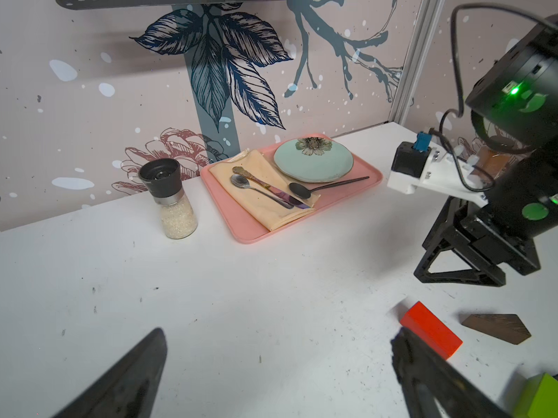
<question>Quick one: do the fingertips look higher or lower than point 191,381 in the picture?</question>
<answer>Higher</answer>
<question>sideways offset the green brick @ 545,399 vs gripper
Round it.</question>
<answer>Right 28 cm</answer>
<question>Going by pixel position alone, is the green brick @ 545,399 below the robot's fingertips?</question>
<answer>Yes</answer>
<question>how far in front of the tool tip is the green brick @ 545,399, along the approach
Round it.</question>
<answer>7 cm</answer>
